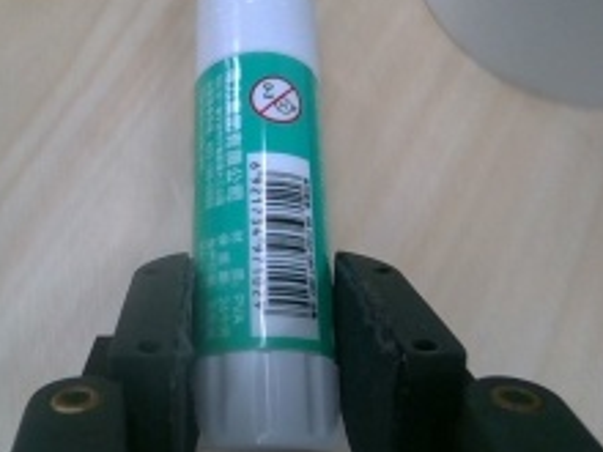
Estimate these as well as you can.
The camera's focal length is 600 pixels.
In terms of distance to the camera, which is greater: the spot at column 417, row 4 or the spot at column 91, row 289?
spot at column 417, row 4
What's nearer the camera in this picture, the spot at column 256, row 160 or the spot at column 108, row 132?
spot at column 256, row 160
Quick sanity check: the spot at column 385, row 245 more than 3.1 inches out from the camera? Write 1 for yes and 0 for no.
1
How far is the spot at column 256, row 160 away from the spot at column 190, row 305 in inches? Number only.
1.0
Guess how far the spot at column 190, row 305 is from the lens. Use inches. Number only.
3.5
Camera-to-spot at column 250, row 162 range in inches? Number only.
3.9
